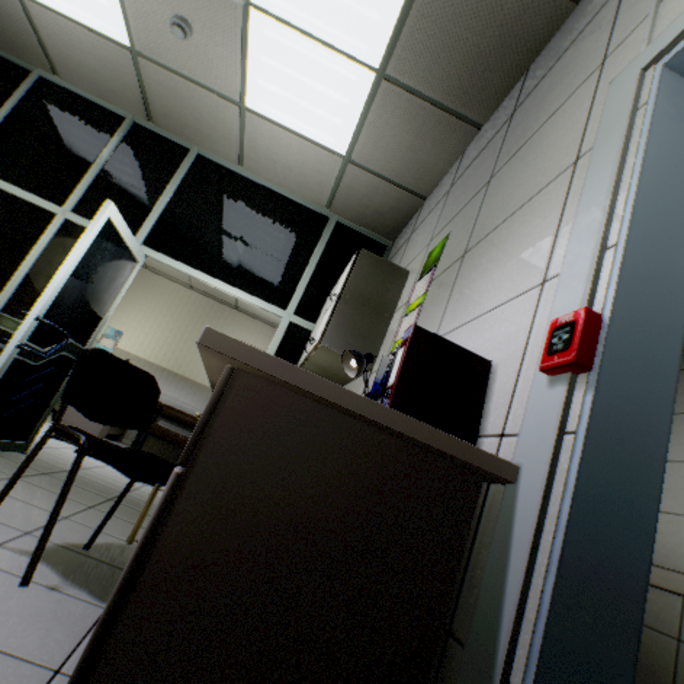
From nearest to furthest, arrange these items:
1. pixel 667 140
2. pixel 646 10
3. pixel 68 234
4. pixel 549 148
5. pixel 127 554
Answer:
pixel 667 140
pixel 646 10
pixel 549 148
pixel 127 554
pixel 68 234

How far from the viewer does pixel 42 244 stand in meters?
4.24

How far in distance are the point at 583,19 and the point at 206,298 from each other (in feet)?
28.7

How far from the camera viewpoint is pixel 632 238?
3.67 ft

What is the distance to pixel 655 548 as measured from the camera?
4285 mm

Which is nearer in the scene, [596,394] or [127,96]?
[596,394]

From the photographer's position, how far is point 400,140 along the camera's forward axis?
11.9 feet

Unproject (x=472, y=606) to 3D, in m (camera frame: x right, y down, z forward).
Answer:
(0.30, 0.60, 1.08)

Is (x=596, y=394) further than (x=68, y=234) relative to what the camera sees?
No

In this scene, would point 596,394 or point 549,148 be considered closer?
point 596,394

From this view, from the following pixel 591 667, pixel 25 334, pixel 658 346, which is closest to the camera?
pixel 591 667

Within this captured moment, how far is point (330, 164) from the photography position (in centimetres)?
424

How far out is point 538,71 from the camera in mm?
2470

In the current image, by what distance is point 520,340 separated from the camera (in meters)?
1.39

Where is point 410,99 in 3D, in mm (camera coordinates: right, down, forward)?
(483, -1729, 3226)

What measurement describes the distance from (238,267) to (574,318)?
3955 mm

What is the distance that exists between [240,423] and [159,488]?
0.76 ft

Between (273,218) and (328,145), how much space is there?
1107mm

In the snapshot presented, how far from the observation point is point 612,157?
50.7 inches

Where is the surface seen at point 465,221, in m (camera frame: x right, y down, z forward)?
(0.69, -0.68, 2.57)

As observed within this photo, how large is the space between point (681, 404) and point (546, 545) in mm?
4743

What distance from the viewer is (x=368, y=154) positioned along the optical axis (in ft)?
12.9

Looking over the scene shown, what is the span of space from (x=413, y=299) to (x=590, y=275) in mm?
1753
